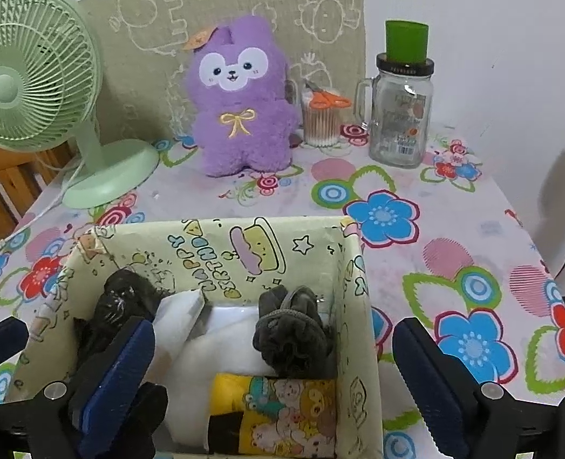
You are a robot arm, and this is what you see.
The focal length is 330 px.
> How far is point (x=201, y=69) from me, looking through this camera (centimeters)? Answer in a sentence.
Point (x=201, y=69) is at a depth of 39 centimeters.
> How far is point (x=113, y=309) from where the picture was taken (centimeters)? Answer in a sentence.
From the lens, point (x=113, y=309) is about 20 centimeters away.
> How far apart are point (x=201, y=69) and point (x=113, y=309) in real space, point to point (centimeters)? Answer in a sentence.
The real-world distance between point (x=201, y=69) and point (x=113, y=309) is approximately 33 centimeters.
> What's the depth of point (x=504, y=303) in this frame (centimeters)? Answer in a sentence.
The range from the camera to point (x=504, y=303) is 25 centimeters.
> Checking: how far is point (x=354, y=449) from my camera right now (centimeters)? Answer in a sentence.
From the lens, point (x=354, y=449) is about 12 centimeters away.
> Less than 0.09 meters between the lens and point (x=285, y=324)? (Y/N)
N
